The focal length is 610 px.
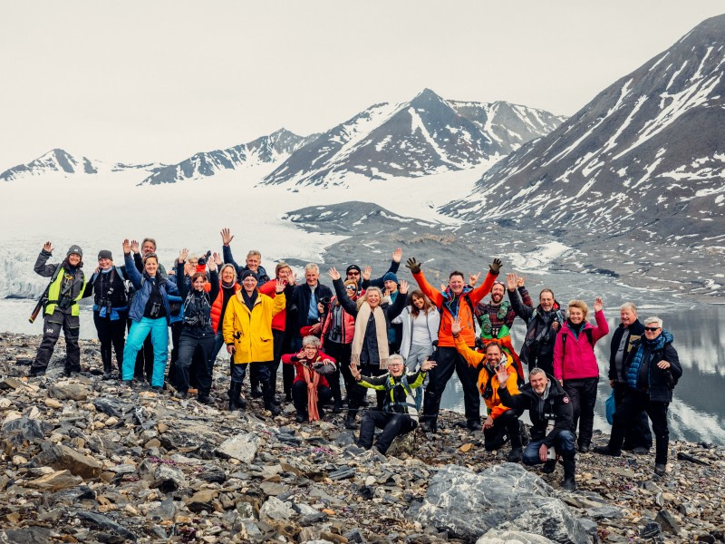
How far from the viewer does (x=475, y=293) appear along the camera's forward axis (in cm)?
1021

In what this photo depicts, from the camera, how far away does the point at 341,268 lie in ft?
218

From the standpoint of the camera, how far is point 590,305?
5906 cm

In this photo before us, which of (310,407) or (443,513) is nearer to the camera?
(443,513)

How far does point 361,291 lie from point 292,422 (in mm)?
2679

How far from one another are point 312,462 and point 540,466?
139 inches

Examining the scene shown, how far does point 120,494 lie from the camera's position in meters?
5.89

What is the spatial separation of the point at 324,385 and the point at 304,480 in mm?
3613

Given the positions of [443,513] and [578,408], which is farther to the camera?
[578,408]

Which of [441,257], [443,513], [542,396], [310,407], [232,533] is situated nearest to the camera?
[232,533]

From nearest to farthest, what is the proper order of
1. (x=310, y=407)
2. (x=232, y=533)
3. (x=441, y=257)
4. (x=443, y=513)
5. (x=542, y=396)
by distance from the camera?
(x=232, y=533) < (x=443, y=513) < (x=542, y=396) < (x=310, y=407) < (x=441, y=257)

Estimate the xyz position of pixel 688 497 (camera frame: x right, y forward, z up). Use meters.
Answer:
(4.74, 8.87, -3.28)

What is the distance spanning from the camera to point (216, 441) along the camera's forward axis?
7.92m

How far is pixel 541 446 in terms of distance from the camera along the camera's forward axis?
27.7 feet

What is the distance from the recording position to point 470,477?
275 inches

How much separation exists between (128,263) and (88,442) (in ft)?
13.1

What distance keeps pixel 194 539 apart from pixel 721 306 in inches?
2728

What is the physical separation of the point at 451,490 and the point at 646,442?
19.0 feet

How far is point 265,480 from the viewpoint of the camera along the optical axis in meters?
6.91

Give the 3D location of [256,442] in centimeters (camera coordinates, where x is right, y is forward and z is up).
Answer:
(-136, 788, -219)

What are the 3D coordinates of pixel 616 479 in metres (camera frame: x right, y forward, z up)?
(3.80, 9.13, -3.10)

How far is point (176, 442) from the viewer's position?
7795mm

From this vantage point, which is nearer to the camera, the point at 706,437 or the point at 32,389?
the point at 32,389
